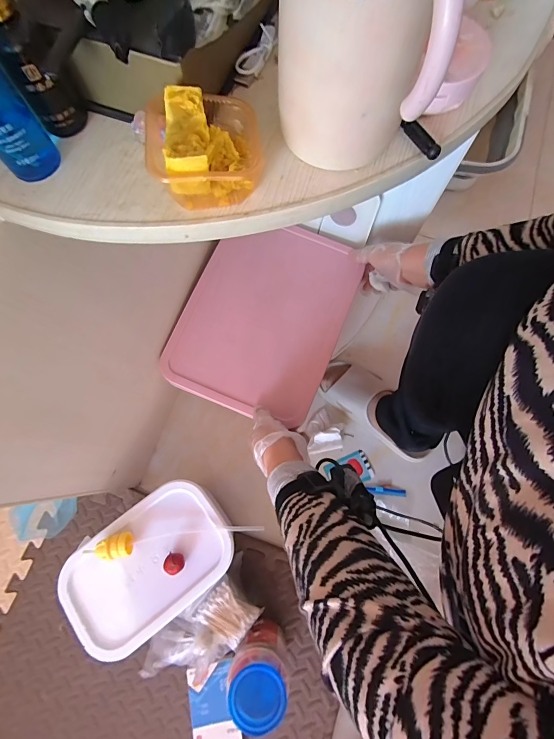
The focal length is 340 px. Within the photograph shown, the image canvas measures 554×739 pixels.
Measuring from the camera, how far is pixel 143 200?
23.8 cm

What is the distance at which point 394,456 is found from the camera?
0.688 meters

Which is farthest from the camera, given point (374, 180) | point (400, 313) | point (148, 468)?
point (400, 313)

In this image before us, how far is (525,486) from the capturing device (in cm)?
19.4

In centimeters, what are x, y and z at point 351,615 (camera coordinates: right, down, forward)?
(5.2, 17.1, 23.7)

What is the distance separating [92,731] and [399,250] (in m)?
0.925

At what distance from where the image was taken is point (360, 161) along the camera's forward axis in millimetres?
234

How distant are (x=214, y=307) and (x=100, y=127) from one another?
1.201ft

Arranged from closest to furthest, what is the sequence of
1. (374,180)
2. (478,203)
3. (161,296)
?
(374,180)
(161,296)
(478,203)

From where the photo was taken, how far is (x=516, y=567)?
0.561 ft

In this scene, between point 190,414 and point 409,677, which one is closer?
point 409,677

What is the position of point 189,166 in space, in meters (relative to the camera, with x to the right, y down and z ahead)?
(-0.052, -0.119, 0.200)

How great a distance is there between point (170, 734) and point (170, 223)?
78.4 centimetres

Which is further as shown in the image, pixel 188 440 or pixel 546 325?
pixel 188 440

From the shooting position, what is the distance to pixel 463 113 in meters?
0.257

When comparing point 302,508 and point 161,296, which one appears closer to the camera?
point 302,508

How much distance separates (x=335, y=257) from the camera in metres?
0.636

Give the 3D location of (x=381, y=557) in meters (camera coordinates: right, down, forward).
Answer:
(0.090, 0.161, 0.292)

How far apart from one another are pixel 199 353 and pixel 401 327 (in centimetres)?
46.1

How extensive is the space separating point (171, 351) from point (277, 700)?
53.7cm

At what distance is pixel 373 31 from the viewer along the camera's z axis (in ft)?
0.528

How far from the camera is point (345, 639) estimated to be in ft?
0.746

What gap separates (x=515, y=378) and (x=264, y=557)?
57.1cm
